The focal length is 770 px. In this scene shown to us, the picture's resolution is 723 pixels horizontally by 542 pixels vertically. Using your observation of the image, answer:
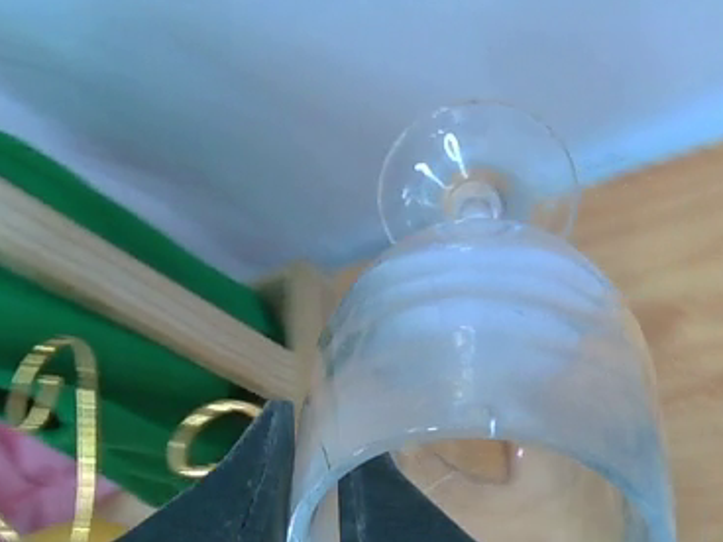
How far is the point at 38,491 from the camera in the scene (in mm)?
828

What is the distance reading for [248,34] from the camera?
1.831 feet

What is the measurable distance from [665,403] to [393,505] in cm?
49.1

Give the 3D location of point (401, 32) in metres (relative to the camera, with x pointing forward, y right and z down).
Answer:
(0.554, 0.028, -0.168)

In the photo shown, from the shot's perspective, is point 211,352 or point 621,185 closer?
point 211,352

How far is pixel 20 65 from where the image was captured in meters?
0.58

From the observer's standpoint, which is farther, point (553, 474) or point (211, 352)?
point (211, 352)

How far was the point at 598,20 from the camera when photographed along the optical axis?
544 mm

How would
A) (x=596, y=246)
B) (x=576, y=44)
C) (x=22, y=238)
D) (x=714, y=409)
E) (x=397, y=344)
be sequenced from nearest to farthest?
(x=397, y=344)
(x=22, y=238)
(x=714, y=409)
(x=576, y=44)
(x=596, y=246)

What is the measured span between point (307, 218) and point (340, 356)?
0.60 meters

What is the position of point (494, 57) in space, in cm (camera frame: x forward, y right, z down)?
(57.2, 9.7, -15.5)

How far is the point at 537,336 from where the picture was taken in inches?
5.38

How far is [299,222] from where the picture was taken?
0.75 meters

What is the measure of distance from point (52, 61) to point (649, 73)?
1.467 feet

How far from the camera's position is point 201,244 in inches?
30.63

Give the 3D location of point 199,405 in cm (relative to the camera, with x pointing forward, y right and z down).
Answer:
(59.7, -12.8, 10.7)

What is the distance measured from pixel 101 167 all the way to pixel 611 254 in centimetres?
44.3

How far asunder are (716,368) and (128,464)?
1.358 feet

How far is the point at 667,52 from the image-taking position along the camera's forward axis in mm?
563

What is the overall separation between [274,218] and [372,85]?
0.19 metres

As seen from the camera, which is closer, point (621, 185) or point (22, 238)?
point (22, 238)

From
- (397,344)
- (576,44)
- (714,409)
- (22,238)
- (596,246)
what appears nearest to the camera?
(397,344)

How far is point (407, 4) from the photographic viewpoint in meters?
0.54
